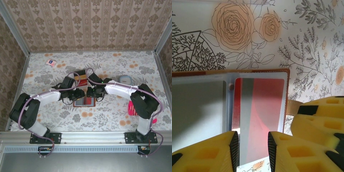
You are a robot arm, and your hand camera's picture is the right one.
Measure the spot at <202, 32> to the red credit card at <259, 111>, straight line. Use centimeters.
8.5 centimeters.
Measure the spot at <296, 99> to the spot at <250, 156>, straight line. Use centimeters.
9.9 centimeters.
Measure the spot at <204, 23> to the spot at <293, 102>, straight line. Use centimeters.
13.0 centimeters.
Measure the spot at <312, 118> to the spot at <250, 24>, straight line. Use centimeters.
9.2 centimeters.
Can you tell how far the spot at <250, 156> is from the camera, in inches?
5.8 inches.
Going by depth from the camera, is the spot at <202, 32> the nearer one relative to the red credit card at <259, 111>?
Yes.
